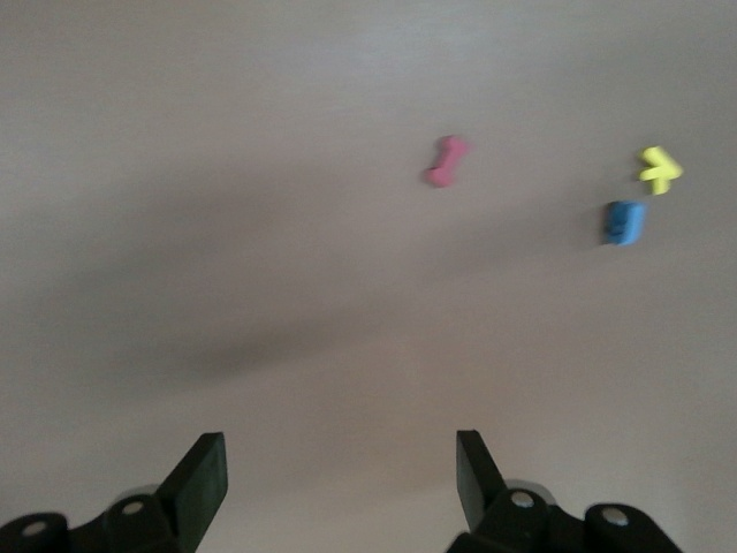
1. Looking at this photo, is the point at column 20, row 214 or the blue letter seen at column 625, row 221 farther from where the picture was taken?
blue letter seen at column 625, row 221
2. How much distance separates the camera from the pink letter seen at column 447, row 160, in mm?
304
3. i need the depth for the yellow letter seen at column 660, row 171
In mm, please.
329
4. From where this photo was taken, how far away is the point at column 42, row 105, in mm?
260
5. the point at column 389, row 363 vs the point at column 451, row 115, which is further away
point at column 389, row 363
6. Estimate the extra distance from the camera to the point at column 572, row 348 compared with the point at column 407, row 145. In mm, please.
74
7. How far away from the viewer does the point at column 639, row 221 sit, in mm?
341
